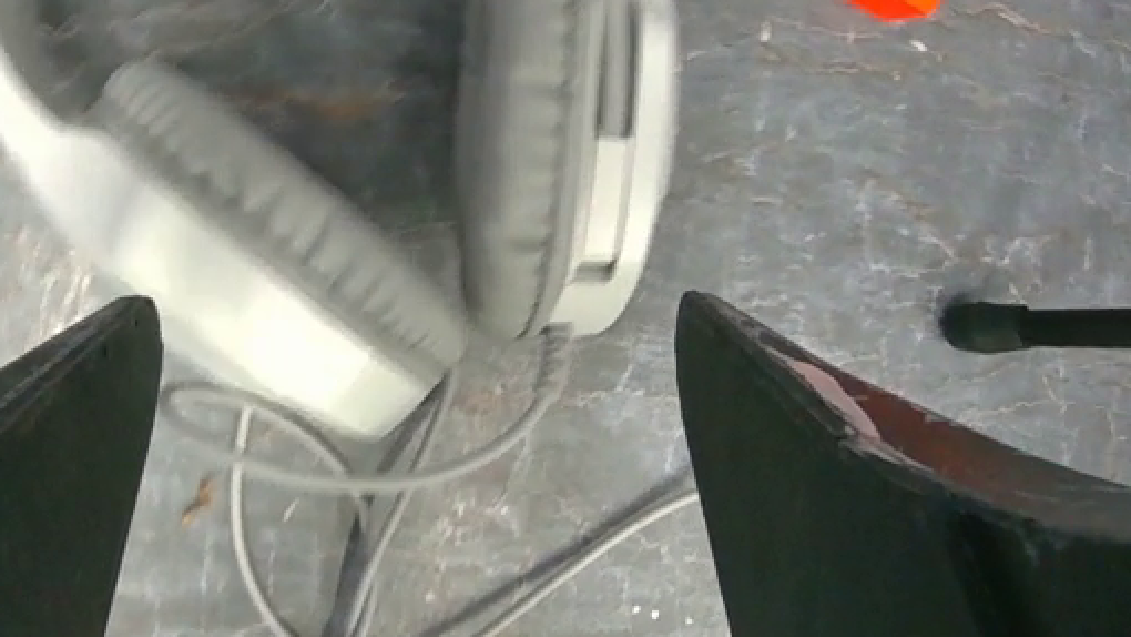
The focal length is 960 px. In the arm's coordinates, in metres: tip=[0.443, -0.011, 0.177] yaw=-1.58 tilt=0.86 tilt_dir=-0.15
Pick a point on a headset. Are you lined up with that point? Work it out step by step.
Headset: at (304, 311)
Spot straight below the gripper: (368, 270)
Offset right in the picture ~ -0.015 m
Offset up in the picture ~ -0.008 m
Picture right, in the arm's axes = (cos(yaw), sin(yaw)) = (cos(-1.58), sin(-1.58)) = (-0.009, -1.000)
Picture up, in the arm's axes = (-sin(yaw), cos(yaw)) = (1.000, -0.009)
Move = offset right * picture right + offset up * picture up = -0.015 * (-0.009, -1.000) + (-0.008) * (1.000, -0.009) = (-0.008, 0.015) m
New position = tip + move = (0.443, -0.011) + (-0.008, 0.015) = (0.435, 0.004) m
Length of the move = sqrt((-0.008)**2 + 0.015**2) = 0.017 m
Lined up (within 0.02 m)? 0.017 < 0.02, so yes
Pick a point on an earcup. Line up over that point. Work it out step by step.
Earcup: at (520, 149)
Spot straight below the gripper: (368, 270)
Offset right in the picture ~ 0.034 m
Offset up in the picture ~ 0.027 m
Picture right, in the arm's axes = (cos(yaw), sin(yaw)) = (cos(-1.58), sin(-1.58)) = (-0.009, -1.000)
Picture up, in the arm's axes = (-sin(yaw), cos(yaw)) = (1.000, -0.009)
Move = offset right * picture right + offset up * picture up = 0.034 * (-0.009, -1.000) + 0.027 * (1.000, -0.009) = (0.027, -0.034) m
New position = tip + move = (0.443, -0.011) + (0.027, -0.034) = (0.470, -0.045) m
Length of the move = sqrt(0.027**2 + (-0.034)**2) = 0.043 m
Lined up already (within 0.02 m)? 0.043 >= 0.02, so no
